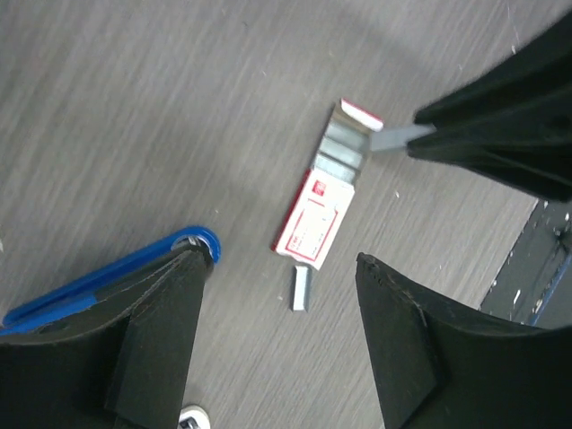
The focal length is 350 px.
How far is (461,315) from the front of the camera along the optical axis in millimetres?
80

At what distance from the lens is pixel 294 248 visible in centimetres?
26.6

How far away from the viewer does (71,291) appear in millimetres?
237

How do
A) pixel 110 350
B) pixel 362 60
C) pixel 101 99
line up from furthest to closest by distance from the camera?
1. pixel 362 60
2. pixel 101 99
3. pixel 110 350

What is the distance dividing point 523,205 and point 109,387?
0.35 metres

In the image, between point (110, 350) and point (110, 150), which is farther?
point (110, 150)

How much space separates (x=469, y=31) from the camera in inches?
11.16

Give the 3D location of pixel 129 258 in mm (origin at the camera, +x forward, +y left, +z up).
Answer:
(245, 109, -31)

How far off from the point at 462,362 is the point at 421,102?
262 millimetres

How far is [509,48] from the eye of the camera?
0.961ft

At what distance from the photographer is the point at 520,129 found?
137 millimetres

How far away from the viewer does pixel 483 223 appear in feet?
1.02

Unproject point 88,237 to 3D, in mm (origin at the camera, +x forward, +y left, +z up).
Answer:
(246, 139, -16)

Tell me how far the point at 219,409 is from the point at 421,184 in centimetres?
24.7

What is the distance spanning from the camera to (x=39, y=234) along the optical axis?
0.24 m

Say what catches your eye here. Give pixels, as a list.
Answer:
- stapler (97, 282)

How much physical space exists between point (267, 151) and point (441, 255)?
0.18 metres

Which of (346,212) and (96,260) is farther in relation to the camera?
(346,212)
